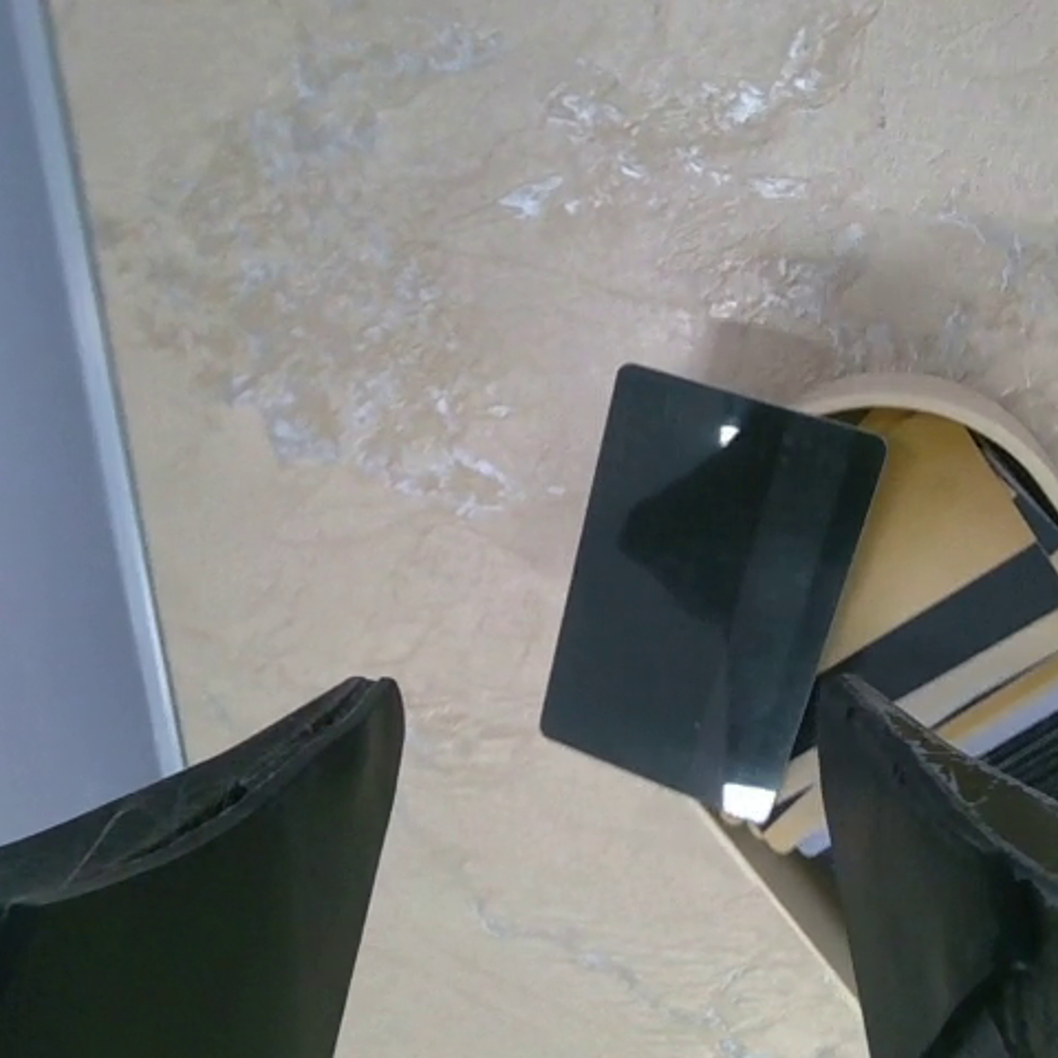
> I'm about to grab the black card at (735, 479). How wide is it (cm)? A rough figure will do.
5 centimetres
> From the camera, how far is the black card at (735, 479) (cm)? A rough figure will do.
18 centimetres
